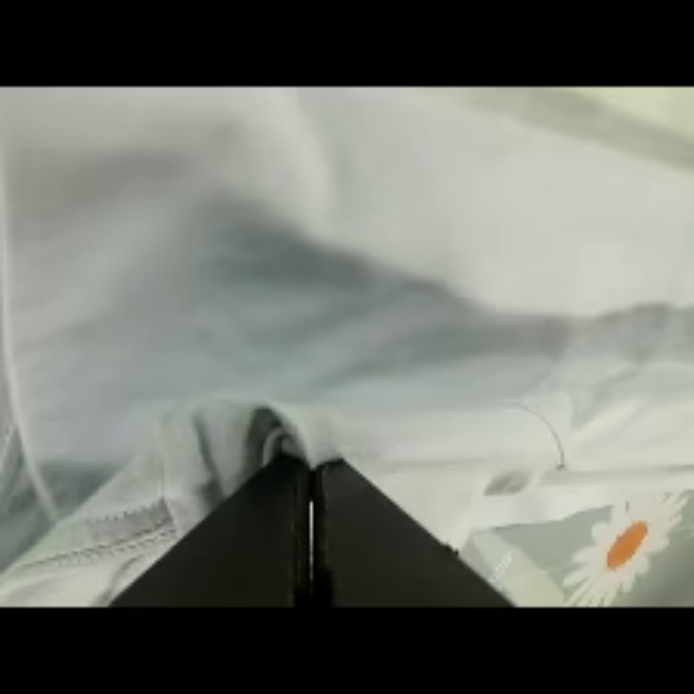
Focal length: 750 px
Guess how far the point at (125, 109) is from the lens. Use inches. 7.6 in.
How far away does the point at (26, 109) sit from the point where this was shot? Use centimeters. 18.2 cm.
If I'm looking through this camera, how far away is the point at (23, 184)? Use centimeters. 18.9 cm.
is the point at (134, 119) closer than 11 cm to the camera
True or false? False.
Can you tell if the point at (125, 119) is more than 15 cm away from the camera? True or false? True.
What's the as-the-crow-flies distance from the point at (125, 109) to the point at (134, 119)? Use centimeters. 0.3 cm.
